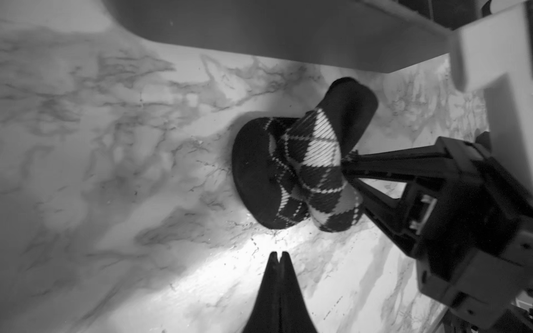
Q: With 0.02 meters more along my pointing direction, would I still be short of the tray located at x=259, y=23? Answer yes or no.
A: Yes
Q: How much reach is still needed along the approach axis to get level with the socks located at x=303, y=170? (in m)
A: 0.041
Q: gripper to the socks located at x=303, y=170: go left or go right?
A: right
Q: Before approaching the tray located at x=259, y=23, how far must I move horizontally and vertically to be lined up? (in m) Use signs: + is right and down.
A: (-0.008, -0.102)
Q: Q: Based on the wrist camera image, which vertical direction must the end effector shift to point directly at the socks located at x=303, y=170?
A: up
